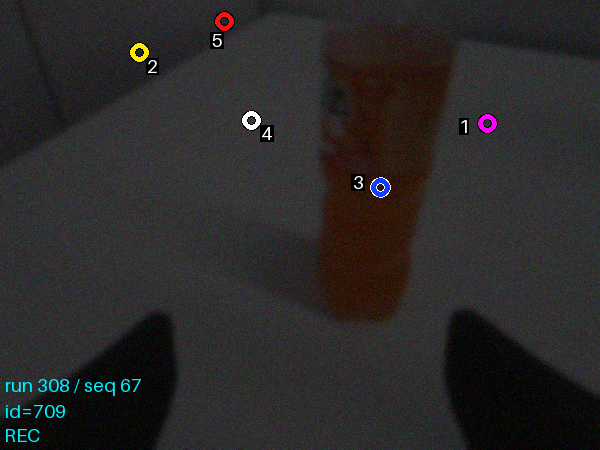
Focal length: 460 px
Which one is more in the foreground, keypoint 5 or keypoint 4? keypoint 4
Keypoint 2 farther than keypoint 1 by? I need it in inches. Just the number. 7.3
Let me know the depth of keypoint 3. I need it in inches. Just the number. 9.6
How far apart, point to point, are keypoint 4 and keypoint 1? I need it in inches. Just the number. 10.1
